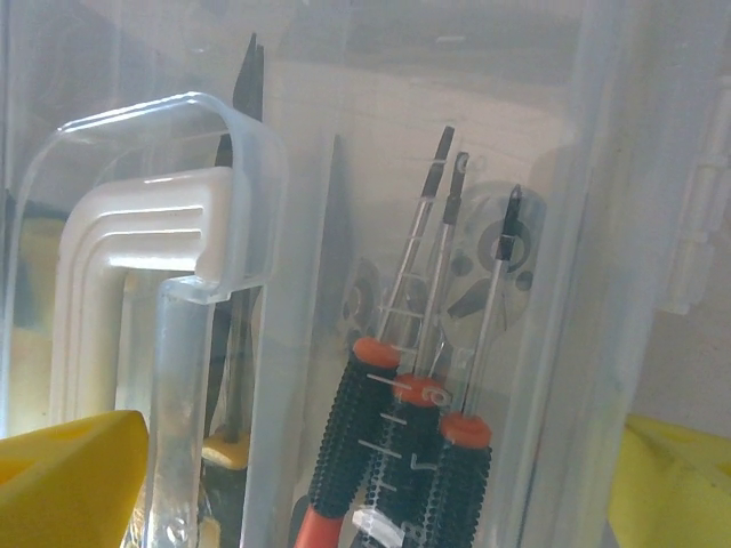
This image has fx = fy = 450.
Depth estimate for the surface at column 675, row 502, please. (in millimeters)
The surface at column 675, row 502 sits about 70mm away.
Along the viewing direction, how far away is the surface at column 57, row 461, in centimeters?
About 6.9cm from the camera.
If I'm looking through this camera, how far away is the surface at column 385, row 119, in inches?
The depth is 7.6in.
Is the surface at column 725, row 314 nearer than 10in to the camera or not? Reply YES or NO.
YES
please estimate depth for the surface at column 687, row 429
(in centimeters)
Maybe 8.2cm.
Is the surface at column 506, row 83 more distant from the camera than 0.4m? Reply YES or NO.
NO
